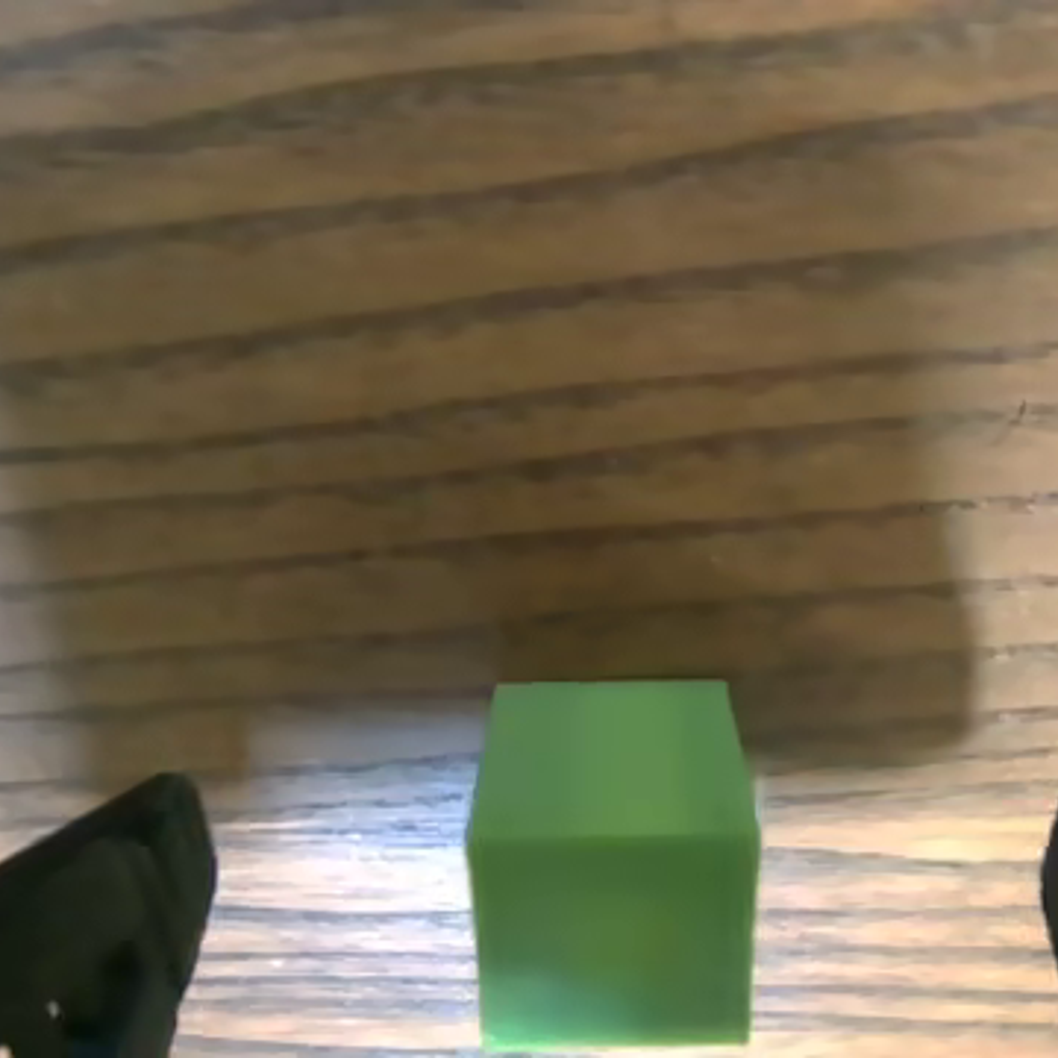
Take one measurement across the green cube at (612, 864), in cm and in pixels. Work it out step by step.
Real size ≈ 2.4 cm
Opposite edges: (469, 868), (757, 861)
Apparent size = √((757 − 469)² + (868 − 861)²) = 288 px
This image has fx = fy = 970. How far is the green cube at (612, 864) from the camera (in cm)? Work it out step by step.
Distance from the camera = focal length × real size ÷ apparent size = 970 × 2.4 ÷ 288 = 8.1 cm
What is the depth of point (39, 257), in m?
0.10
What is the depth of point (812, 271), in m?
0.10
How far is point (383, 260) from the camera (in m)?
0.10
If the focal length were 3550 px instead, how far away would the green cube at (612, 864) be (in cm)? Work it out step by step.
Distance from the camera = focal length × real size ÷ apparent size = 3550 × 2.4 ÷ 288 = 29.6 cm
